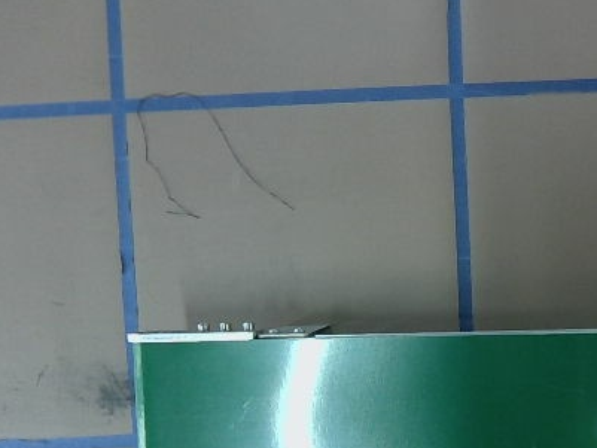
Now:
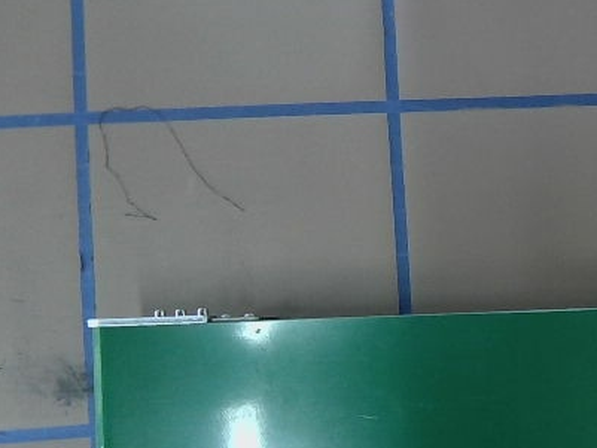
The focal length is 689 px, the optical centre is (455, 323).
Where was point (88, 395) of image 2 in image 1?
[131, 405]
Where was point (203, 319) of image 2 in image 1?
[249, 335]
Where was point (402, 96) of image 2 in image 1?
[467, 78]
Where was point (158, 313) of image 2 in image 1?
[202, 326]
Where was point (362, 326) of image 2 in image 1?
[420, 345]
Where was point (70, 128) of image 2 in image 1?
[107, 117]
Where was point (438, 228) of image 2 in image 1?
[504, 228]
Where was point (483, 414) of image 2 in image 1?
[552, 444]
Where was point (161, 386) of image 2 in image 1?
[205, 405]
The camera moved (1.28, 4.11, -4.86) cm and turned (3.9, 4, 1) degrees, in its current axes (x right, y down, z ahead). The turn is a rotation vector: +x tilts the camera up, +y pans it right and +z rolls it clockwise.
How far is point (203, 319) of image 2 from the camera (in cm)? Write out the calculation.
In image 1: (249, 335)
Lens distortion: small
Without the rotation = (249, 335) rotated by (-3.9, -4, -1) degrees = (195, 387)
Disparity in y = 387 − 319 = 68 px
Pixels from centre = 387 − 323 = 64 px
Depth = (focal length × move down − pixels from centre × move ahead) ÷ disparity = (689 × 4.11 − 64 × (-4.86)) ÷ 68 = (2831.79 − (-311.04)) ÷ 68 = 3142.83 ÷ 68 = 46.2 cm
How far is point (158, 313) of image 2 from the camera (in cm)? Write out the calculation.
In image 1: (202, 326)
Lens distortion: small
Without the rotation = (202, 326) rotated by (-3.9, -4, -1) degrees = (146, 379)
Disparity in y = 379 − 313 = 66 px
Pixels from centre = 379 − 323 = 56 px
Depth = (focal length × move down − pixels from centre × move ahead) ÷ disparity = (689 × 4.11 − 56 × (-4.86)) ÷ 66 = (2831.79 − (-272.16)) ÷ 66 = 3103.95 ÷ 66 = 47.0 cm
